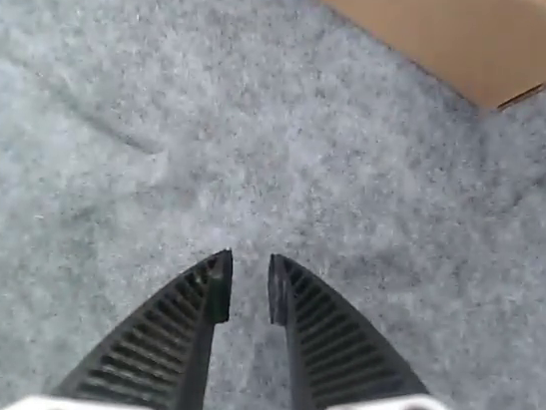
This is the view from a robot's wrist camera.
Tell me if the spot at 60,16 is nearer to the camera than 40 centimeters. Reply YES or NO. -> YES
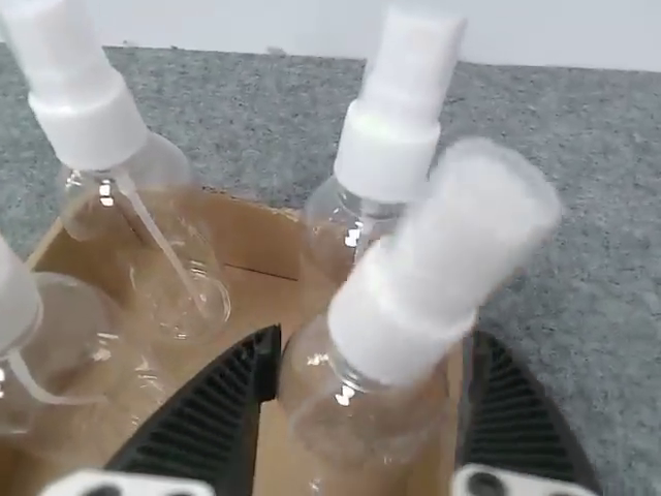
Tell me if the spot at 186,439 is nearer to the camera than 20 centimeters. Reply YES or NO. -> YES
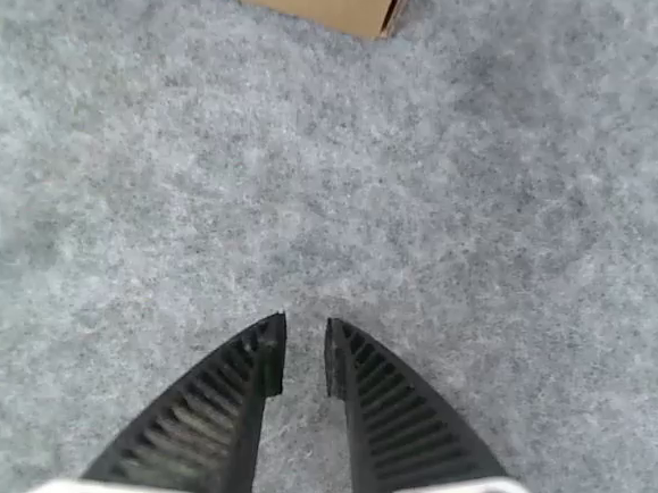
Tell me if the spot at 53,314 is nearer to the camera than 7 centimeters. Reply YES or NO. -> NO
